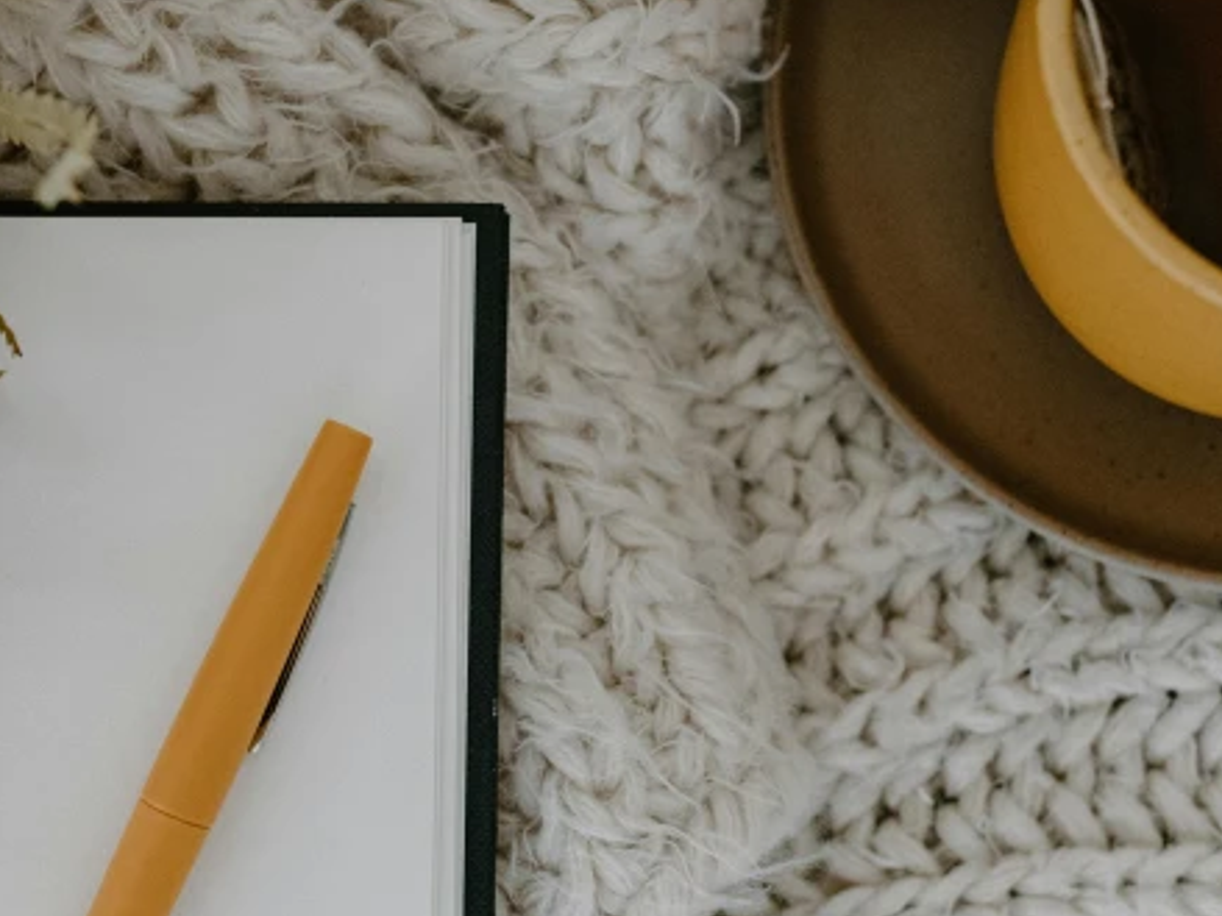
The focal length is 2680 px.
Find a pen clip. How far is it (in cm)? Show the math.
Location: (302, 633)
Endpoints: (246, 755), (354, 508)
Size in pixels = sqrt((354 - 246)^2 + (755 - 508)^2) = 270 px
Actual size ≈ 3.8 cm
Distance = focal length * actual size / size in pixels = 2680 * 3.8 / 270 = 37.7 cm
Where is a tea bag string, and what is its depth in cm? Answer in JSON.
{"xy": [1086, 26], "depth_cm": 37.2}
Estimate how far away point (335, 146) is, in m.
0.41
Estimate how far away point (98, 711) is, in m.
0.38
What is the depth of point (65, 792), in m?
0.38
